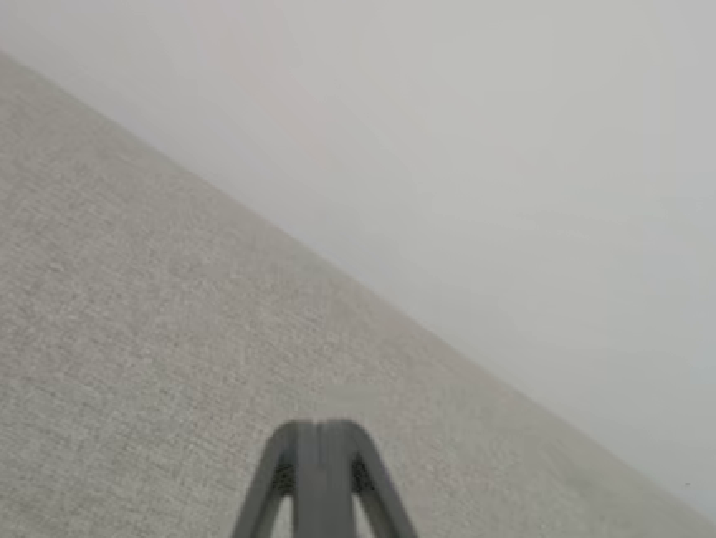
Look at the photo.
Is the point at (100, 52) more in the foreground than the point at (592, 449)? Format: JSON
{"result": false}
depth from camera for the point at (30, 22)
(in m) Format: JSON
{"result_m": 0.591}
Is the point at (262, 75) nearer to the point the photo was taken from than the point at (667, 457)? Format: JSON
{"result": true}
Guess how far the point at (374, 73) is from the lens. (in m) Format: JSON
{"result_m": 0.609}
